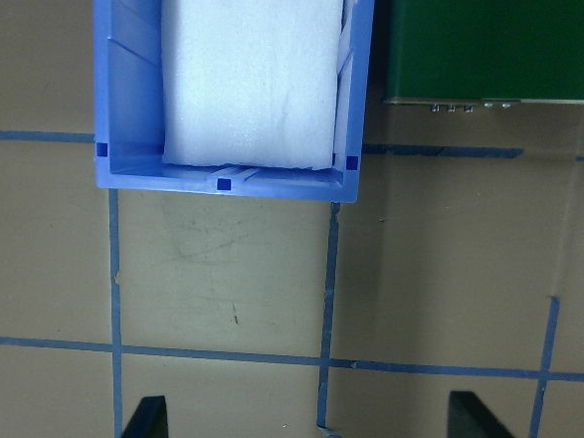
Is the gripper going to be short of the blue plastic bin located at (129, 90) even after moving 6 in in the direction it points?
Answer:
yes
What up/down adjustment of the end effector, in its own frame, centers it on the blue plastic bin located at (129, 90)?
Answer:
6.1 in up
